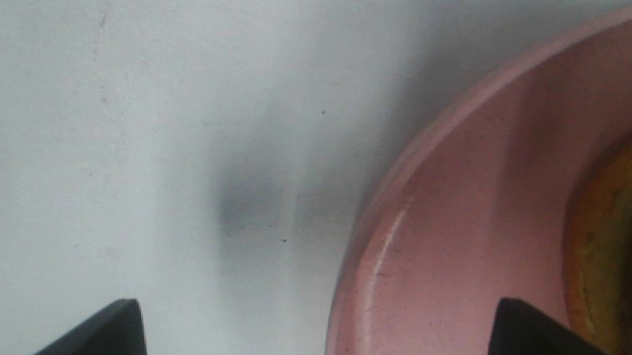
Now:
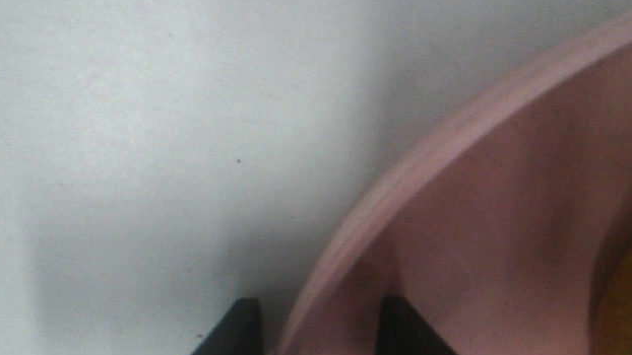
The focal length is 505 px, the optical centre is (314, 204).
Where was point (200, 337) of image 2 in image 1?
[284, 241]
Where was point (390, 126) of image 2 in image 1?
[429, 92]
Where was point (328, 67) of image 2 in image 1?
[390, 49]
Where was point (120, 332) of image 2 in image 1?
[229, 232]
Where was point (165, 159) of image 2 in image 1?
[274, 108]
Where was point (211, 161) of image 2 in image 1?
[305, 111]
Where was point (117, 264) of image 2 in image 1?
[233, 181]
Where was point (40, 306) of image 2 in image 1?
[177, 209]
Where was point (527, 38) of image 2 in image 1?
[527, 35]
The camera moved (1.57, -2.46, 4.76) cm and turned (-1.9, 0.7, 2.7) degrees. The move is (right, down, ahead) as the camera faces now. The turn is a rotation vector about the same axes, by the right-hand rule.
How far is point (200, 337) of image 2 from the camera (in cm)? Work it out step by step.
In image 1: (284, 241)
Lens distortion: small
Corrected for the turn = (284, 241) rotated by (1.9, -0.7, -2.7) degrees = (279, 226)
Shift in y = 226 − 337 = -111 px
Pixels from centre = 226 − 204 = 22 px
Depth = (focal length × move down − pixels from centre × move ahead) / shift = (505 × (-2.46) − 22 × 4.76) / (-111) = (-1242.3 − 104.72) / (-111) = -1347.02 / (-111) = 12.1 cm
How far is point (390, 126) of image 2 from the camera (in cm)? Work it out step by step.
In image 1: (429, 92)
Lens distortion: small
Corrected for the turn = (429, 92) rotated by (1.9, -0.7, -2.7) degrees = (418, 69)
Shift in y = 69 − 126 = -57 px
Pixels from centre = 69 − 204 = -135 px
Depth = (focal length × move down − pixels from centre × move ahead) / shift = (505 × (-2.46) − (-135) × 4.76) / (-57) = (-1242.3 − (-642.6)) / (-57) = -599.7 / (-57) = 10.5 cm
